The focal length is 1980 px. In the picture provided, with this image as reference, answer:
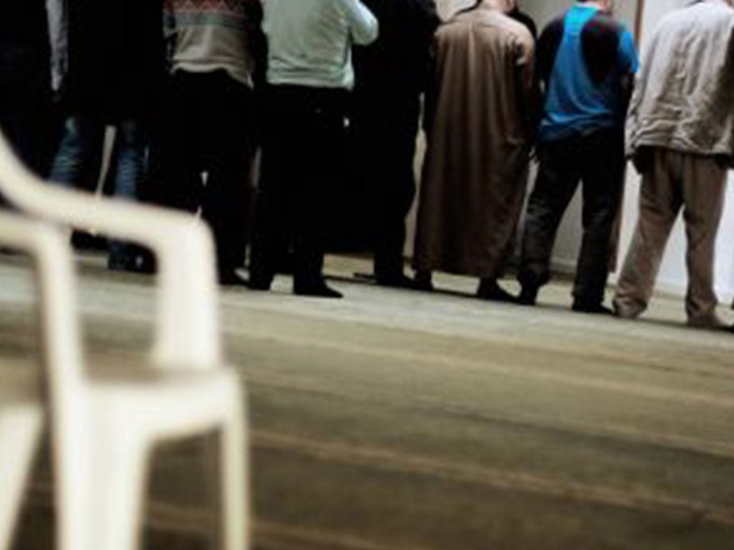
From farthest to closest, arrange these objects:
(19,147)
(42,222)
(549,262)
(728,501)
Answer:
1. (549,262)
2. (19,147)
3. (728,501)
4. (42,222)

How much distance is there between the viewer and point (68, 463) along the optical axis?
82.5 inches

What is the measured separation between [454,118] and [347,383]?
13.7ft

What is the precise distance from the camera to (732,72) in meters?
9.00

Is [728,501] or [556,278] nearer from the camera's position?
[728,501]

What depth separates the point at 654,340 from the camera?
27.3ft

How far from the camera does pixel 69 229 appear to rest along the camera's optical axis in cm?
1018

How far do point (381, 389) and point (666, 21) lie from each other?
163 inches

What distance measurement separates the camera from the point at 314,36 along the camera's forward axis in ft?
25.7

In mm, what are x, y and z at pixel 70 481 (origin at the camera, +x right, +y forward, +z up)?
(-314, 2097, -219)

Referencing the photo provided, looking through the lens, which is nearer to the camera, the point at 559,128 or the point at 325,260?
the point at 559,128

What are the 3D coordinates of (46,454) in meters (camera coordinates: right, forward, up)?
(-0.62, 3.80, -0.35)

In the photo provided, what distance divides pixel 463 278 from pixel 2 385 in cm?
923

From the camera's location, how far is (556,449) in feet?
15.6

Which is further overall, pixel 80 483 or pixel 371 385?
pixel 371 385

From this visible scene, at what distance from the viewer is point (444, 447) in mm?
4563

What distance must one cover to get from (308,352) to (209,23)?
213 cm

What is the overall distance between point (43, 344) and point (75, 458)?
0.13m

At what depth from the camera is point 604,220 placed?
9245 mm

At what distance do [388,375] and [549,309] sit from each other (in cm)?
378

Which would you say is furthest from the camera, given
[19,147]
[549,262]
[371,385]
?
[549,262]

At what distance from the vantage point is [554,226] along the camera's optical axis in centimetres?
955

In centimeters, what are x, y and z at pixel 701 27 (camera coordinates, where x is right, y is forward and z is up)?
(151, 898, 112)
